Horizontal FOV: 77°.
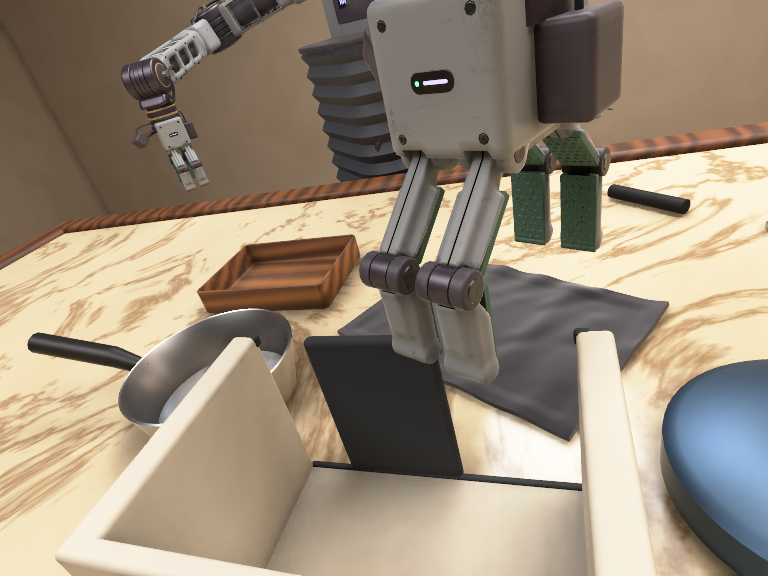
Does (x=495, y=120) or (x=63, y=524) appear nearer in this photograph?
(x=495, y=120)

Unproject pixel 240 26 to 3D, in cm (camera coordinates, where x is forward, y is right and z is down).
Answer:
(126.5, -37.8, -68.9)

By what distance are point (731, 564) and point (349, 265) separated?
470mm

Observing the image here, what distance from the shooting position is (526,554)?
0.882ft

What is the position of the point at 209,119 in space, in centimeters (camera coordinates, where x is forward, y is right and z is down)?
(332.1, -120.8, -116.6)

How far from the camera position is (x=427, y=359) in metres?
0.218

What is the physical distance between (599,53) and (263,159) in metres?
3.444

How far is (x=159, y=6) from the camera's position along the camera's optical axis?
2987mm

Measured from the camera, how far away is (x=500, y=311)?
47.6cm

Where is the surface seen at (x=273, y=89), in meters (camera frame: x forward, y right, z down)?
(3.080, -0.709, -1.274)

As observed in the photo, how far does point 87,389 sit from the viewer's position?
538 millimetres

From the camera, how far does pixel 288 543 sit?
0.309 meters

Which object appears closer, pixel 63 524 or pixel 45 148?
pixel 63 524

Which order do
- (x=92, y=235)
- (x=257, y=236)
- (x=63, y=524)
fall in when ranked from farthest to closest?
(x=92, y=235) > (x=257, y=236) > (x=63, y=524)

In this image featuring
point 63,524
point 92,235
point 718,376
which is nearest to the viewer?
point 718,376

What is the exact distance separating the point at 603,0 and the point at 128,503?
2900mm

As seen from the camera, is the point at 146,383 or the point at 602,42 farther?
the point at 146,383

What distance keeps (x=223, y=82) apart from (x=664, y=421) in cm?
341.3

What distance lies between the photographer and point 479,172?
18.3cm

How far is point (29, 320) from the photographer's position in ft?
2.457

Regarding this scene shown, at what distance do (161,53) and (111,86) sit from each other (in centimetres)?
291.3

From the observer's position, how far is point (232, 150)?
3.406 m

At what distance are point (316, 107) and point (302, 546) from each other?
3084 millimetres
